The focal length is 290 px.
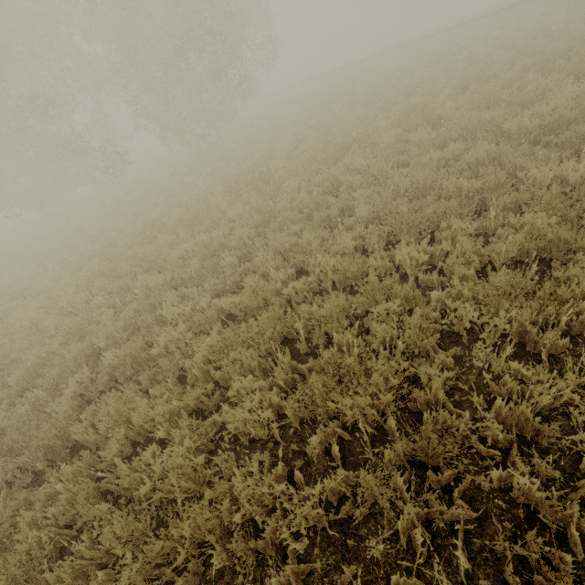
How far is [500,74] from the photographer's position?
10984mm

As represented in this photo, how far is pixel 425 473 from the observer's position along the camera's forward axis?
2.71m

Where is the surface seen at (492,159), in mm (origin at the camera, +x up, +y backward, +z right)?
(2632, -5789, 3953)

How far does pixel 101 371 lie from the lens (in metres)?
5.14

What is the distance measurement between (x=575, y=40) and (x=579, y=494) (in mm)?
14751

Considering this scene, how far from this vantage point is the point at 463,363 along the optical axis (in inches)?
133

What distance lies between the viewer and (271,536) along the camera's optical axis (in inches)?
101

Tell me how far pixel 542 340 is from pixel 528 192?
3022 millimetres

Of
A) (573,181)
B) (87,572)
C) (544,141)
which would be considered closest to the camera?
(87,572)

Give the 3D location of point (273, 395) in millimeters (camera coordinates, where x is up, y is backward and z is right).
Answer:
(-1289, -3666, -235)

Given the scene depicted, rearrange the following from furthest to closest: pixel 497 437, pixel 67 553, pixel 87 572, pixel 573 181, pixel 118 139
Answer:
pixel 118 139, pixel 573 181, pixel 67 553, pixel 87 572, pixel 497 437

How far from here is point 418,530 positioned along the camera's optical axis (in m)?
2.22

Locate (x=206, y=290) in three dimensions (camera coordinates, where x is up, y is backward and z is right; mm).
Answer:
(48, -6098, -1801)

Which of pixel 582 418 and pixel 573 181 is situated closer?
pixel 582 418

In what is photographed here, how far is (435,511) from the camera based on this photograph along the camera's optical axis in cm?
234

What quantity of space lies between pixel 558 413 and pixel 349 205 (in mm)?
5781

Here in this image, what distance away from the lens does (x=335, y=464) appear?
3.02 metres

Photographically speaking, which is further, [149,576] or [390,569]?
[149,576]

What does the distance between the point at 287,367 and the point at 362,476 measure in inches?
64.4

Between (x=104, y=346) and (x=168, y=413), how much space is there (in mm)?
2338

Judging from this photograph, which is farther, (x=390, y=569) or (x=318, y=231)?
(x=318, y=231)

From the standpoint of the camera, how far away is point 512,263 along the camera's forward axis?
4258 mm
